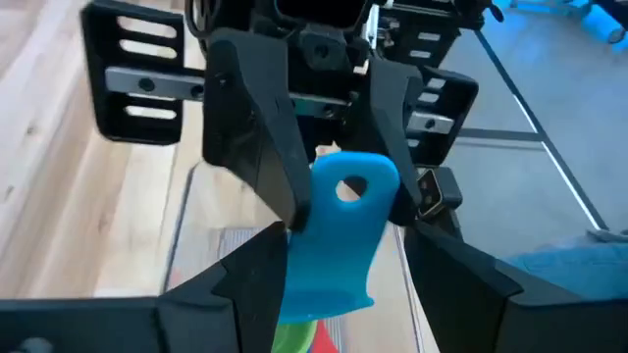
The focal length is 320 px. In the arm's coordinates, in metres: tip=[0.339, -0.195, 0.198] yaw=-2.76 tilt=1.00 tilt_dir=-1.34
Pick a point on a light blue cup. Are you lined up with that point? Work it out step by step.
Light blue cup: pixel (338, 235)
Spot straight below the gripper: (346, 235)
Error right in the image ≈ -0.004 m
Error up in the image ≈ -0.003 m
Image right, in the arm's axes = (cos(yaw), sin(yaw)) = (cos(-2.76), sin(-2.76)) = (-0.928, -0.372)
Image up, in the arm's axes = (-sin(yaw), cos(yaw)) = (0.372, -0.928)
Move = error right × image right + error up × image up = -0.004 × (-0.928, -0.372) + (-0.003) × (0.372, -0.928) = (0.003, 0.004) m
Target = tip + move = (0.339, -0.195) + (0.003, 0.004) = (0.342, -0.191) m
Distance to move = √(0.003² + 0.004²) = 0.005 m
Lined up (within 0.02 m)? 0.005 < 0.02, so yes
